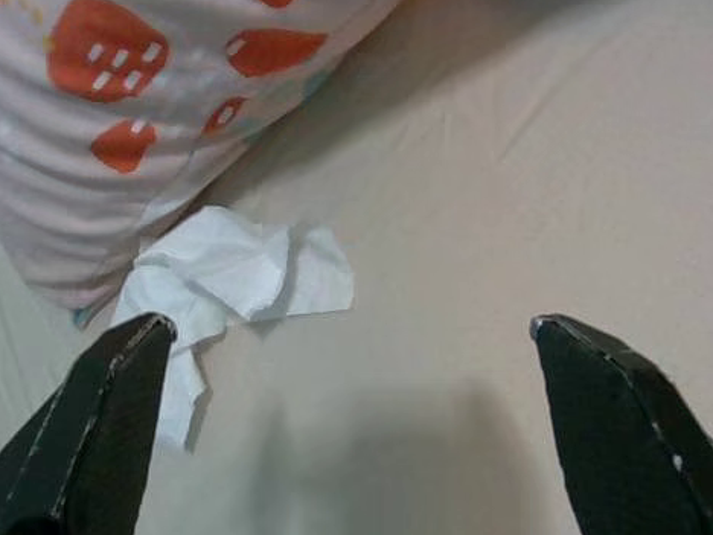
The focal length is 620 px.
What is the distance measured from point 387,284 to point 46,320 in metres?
0.252

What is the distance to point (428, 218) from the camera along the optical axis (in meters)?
0.236

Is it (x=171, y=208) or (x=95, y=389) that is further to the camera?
(x=171, y=208)

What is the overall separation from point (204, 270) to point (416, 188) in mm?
97

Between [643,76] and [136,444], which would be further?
[643,76]

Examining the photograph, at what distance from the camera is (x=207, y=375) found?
0.283 metres

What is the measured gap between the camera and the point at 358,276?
9.74 inches

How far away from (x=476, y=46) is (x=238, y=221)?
0.120m

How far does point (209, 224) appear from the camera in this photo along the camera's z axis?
0.269m

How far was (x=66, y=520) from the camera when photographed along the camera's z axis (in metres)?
0.065

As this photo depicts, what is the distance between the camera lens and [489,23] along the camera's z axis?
0.236m

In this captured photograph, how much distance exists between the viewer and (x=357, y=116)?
261 mm

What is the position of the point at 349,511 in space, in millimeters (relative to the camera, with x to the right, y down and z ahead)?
(-3, 89, 227)

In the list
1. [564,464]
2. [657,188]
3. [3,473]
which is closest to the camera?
[3,473]

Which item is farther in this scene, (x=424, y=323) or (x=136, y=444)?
(x=424, y=323)

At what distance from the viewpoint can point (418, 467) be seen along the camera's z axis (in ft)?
0.707

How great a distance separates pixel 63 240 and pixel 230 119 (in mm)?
110

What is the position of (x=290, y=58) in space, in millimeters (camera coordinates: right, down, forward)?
(-22, -69, 204)

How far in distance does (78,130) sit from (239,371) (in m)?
0.119

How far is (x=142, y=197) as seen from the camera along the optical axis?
255 millimetres

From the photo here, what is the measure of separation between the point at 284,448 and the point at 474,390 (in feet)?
0.278

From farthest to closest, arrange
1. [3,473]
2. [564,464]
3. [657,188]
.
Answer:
1. [657,188]
2. [564,464]
3. [3,473]

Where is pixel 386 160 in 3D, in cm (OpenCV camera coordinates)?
(1.2, -4.3, 25.1)
